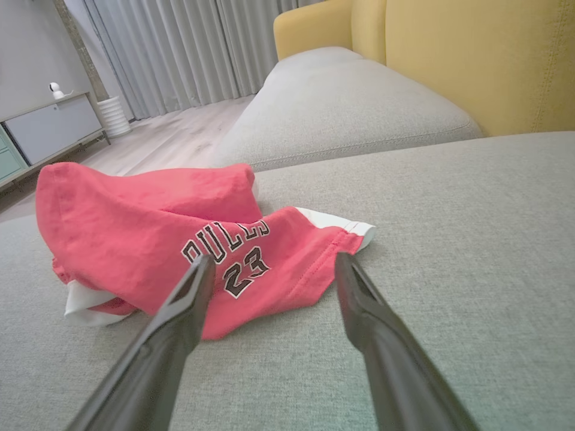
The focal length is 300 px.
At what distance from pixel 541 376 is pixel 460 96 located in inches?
26.99

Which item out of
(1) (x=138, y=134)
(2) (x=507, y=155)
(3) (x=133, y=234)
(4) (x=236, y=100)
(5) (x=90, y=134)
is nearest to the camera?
(3) (x=133, y=234)

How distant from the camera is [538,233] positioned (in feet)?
0.702

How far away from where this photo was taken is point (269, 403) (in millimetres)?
146

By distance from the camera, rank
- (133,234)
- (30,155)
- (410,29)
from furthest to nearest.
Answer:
(30,155), (410,29), (133,234)

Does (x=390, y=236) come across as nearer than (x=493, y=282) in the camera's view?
No

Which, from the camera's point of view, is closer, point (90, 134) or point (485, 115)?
point (485, 115)

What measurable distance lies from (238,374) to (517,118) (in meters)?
0.600

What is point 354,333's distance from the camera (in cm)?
8.2

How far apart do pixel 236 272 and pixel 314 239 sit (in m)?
0.063

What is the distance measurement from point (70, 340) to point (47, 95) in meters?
3.217

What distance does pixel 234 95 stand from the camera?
11.845 feet

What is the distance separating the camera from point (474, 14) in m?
0.607

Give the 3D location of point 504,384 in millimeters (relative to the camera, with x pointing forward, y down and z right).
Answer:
(138, 81, 104)

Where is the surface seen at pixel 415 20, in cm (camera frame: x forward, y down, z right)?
(95.8, -59.6, 39.0)

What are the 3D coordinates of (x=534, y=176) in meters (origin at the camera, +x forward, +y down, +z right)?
(0.284, -0.036, 0.229)

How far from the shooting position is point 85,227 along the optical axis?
180 mm

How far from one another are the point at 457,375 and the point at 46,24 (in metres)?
3.772

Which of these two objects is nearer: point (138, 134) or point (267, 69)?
point (138, 134)

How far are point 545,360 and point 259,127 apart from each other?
2.131 feet

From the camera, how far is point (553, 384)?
0.439 ft

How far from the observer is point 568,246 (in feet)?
0.656

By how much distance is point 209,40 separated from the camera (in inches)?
131.44
